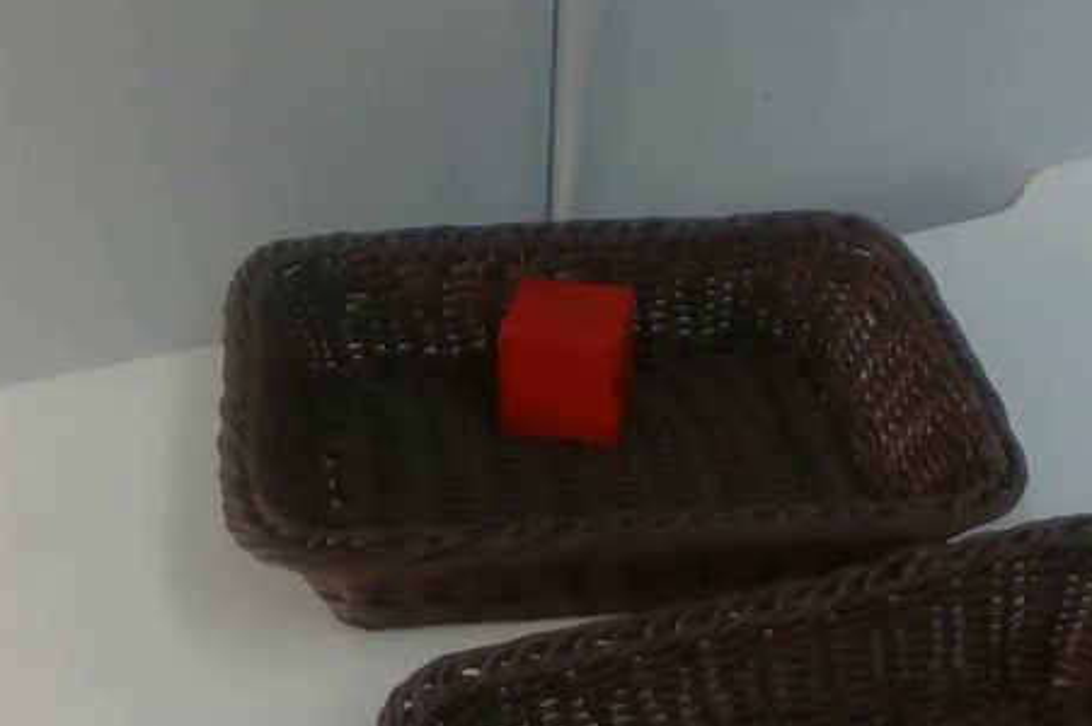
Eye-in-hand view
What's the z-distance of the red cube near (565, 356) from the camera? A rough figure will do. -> Roughly 591 millimeters
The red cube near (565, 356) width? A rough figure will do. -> Roughly 54 millimeters
